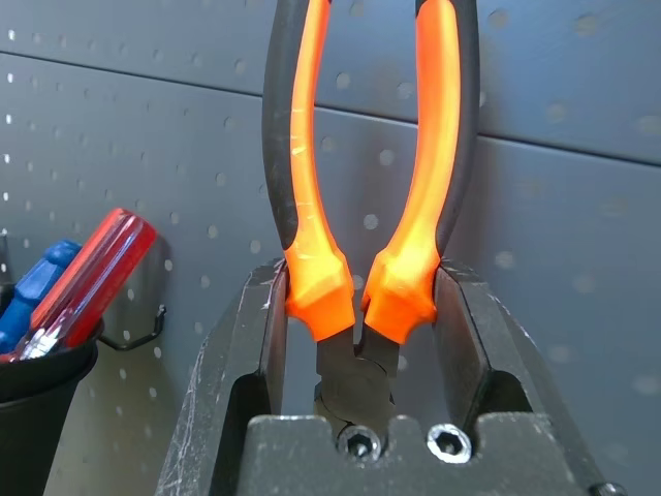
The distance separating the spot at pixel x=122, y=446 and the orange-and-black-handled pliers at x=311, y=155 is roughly 8.8 in.
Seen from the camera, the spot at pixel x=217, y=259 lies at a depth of 7.6 in.
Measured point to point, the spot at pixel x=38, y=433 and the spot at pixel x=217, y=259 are 3.8 in apart.
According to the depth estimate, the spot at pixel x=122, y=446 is 9.5 in from the camera.
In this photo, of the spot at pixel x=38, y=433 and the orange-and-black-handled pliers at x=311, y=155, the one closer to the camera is the orange-and-black-handled pliers at x=311, y=155.
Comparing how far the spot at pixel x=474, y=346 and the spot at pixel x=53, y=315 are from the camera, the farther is the spot at pixel x=53, y=315.
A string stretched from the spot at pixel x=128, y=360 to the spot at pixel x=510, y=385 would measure 8.3 in.
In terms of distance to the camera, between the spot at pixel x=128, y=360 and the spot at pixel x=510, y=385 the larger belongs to the spot at pixel x=128, y=360.
